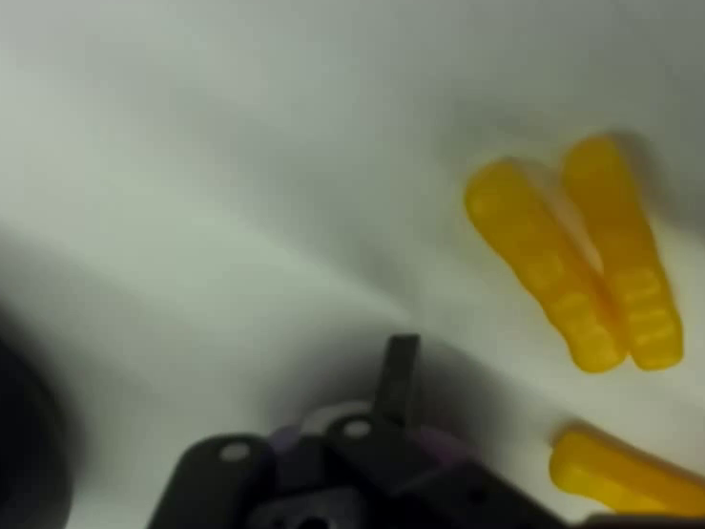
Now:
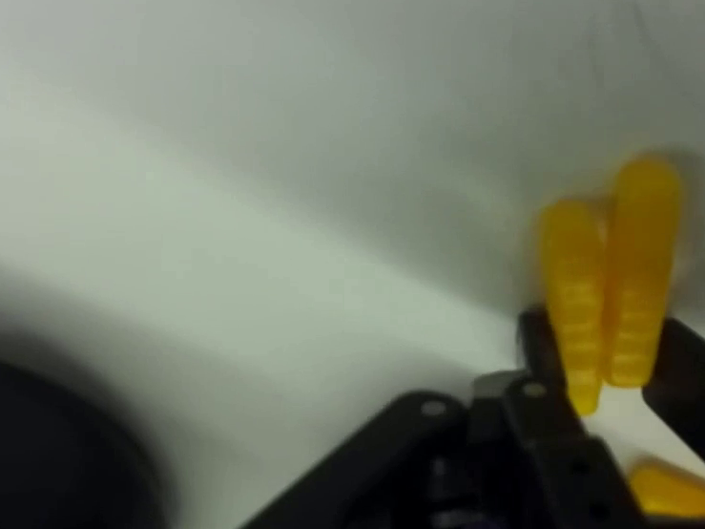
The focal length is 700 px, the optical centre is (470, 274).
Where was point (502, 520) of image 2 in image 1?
on the gripper
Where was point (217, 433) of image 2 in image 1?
[126, 372]
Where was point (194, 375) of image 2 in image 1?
[102, 307]
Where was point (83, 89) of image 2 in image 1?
out of view
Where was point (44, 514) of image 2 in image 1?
out of view
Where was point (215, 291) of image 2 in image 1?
[126, 214]
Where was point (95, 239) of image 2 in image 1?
out of view
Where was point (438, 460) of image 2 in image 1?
on the gripper
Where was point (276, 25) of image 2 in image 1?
out of view
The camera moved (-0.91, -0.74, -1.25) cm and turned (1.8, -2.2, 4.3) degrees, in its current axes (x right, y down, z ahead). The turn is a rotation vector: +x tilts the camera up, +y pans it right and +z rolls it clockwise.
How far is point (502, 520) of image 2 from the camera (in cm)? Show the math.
In image 1: it moves with the camera, so can't triangulate
Estimated depth ≈ 12.5 cm
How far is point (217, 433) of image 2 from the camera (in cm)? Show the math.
In image 1: (126, 372)
Lens distortion: small
With the camera's turn undone = (126, 372) rotated by (-1.8, 2.2, -4.3) degrees = (166, 417)
Shift in x = 166 − 217 = -51 px
Pixels from centre = 166 − 470 = -304 px
Depth = (focal length × move right − pixels from centre × move ahead) / shift = (700 × (-0.91) − (-304) × (-1.25)) / (-51) = (-637 − 380) / (-51) = -1017 / (-51) = 19.9 cm
